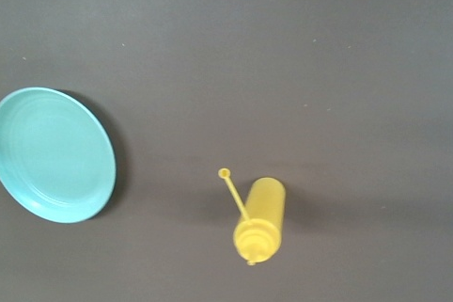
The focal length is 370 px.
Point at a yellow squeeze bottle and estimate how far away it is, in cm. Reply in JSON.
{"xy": [257, 232], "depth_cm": 35.9}
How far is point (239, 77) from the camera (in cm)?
45.0
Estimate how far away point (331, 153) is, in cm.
46.0
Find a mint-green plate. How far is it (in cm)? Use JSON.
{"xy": [49, 146], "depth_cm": 53.1}
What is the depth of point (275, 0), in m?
0.411
